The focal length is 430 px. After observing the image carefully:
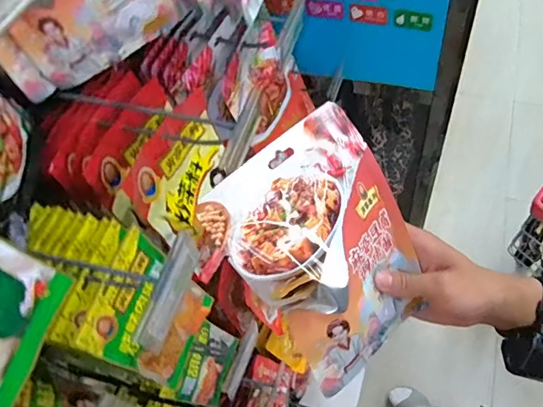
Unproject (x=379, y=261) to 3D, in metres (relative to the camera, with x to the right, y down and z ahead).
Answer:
(0.094, 0.050, 0.358)

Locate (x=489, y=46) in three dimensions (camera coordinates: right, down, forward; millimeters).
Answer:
(1024, -730, 1963)

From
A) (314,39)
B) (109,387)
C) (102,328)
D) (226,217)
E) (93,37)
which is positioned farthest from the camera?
(314,39)

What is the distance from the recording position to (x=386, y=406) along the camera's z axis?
4.322ft

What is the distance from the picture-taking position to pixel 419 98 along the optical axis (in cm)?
91.2

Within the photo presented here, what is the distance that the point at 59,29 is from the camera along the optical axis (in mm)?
469

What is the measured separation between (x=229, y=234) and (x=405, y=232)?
15.8cm

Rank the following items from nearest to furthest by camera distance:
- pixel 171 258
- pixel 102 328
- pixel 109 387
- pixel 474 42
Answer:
pixel 171 258, pixel 102 328, pixel 109 387, pixel 474 42

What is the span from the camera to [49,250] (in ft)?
1.521

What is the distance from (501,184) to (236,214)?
1.629 meters

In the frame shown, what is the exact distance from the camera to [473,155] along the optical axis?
1679 millimetres

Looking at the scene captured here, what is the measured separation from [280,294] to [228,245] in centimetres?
5.0

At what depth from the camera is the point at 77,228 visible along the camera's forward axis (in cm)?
47.6

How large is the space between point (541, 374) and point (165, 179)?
456 mm

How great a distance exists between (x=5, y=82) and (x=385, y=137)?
78.8 centimetres

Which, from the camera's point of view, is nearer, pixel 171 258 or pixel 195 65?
pixel 171 258

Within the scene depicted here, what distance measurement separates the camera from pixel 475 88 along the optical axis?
1.874 m

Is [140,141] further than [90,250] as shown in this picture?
Yes

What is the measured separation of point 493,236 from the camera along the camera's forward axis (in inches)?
61.50

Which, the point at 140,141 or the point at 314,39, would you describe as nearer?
the point at 140,141

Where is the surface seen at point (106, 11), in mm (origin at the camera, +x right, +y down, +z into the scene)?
(-147, -177, 479)

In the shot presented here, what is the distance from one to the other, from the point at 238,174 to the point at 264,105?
1.319ft

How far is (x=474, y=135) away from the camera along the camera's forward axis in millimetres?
1733
